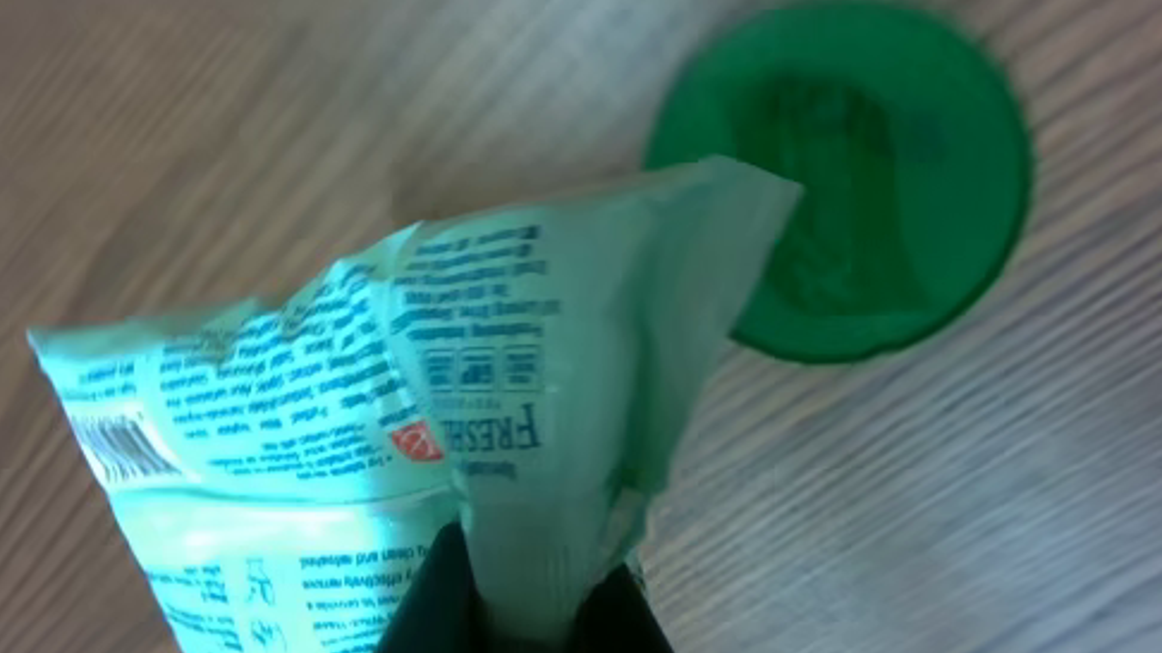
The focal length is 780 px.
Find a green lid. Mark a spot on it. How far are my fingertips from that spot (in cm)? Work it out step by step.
Where the fingertips would meet: at (536, 569), depth ≈ 9.5 cm
Green lid: at (845, 94), depth ≈ 20.6 cm
Forward = object depth − fingertip depth = 20.6 − 9.5 = 11.1 cm
Right of the fingertips ≈ 8.2 cm
Down from the fingertips ≈ -8.5 cm
Distance = √(forward² + right² + down²) = √(11.1² + 8.2² + (-8.5)²) = 16.2 cm
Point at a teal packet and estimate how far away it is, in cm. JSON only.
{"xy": [500, 403], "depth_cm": 7.8}
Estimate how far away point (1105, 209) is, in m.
0.202
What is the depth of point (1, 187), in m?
0.270
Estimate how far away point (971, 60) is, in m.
0.199
